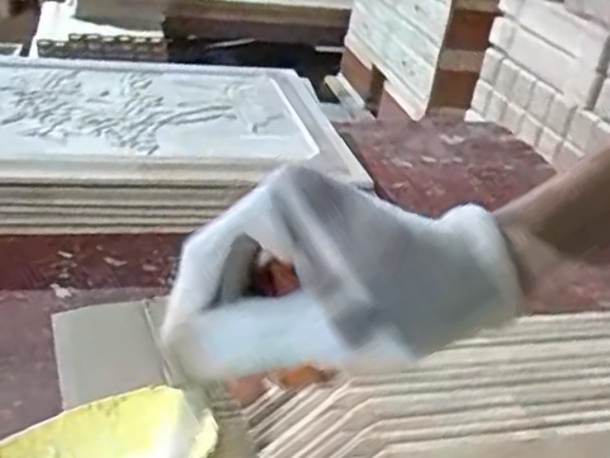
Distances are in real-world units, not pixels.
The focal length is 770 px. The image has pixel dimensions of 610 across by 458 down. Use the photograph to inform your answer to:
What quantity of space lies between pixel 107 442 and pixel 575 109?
1511 millimetres

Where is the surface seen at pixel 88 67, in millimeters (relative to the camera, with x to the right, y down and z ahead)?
(-264, -194, 933)

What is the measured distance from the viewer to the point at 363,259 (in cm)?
27.6

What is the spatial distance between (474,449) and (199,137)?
47.0cm

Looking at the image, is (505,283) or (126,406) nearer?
(505,283)

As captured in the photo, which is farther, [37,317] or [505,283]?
[37,317]

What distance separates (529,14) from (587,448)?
5.074 feet

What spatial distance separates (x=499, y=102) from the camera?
197.6cm

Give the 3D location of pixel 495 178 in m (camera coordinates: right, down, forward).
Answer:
(0.244, -0.064, 1.020)

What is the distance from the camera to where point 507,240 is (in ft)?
0.970

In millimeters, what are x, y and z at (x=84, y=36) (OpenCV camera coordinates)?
(-690, -599, 2406)

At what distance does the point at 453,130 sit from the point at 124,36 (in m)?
1.664

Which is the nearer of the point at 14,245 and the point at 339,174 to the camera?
the point at 14,245

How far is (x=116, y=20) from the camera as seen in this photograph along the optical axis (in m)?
2.476

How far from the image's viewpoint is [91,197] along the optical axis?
0.714 metres

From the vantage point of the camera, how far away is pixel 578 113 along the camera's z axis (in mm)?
1689

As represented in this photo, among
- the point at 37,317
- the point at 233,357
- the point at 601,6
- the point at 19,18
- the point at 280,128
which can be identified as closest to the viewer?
the point at 233,357

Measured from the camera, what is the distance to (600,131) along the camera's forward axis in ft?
5.395

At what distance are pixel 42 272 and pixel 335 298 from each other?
18.45 inches

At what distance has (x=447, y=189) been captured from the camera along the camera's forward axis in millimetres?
973

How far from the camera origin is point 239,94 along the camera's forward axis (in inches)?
36.77

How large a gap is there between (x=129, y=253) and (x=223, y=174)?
0.118 metres

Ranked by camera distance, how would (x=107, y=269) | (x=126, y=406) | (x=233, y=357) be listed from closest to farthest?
(x=233, y=357) < (x=126, y=406) < (x=107, y=269)
